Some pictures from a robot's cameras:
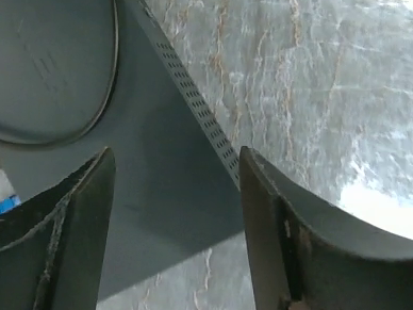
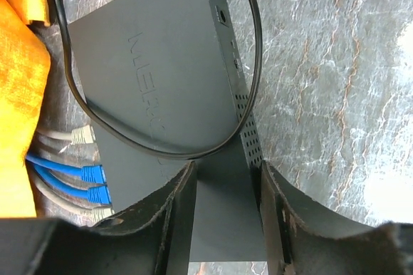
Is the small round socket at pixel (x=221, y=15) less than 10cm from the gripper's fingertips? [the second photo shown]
Yes
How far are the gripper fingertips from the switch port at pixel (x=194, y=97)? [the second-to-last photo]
4.3cm
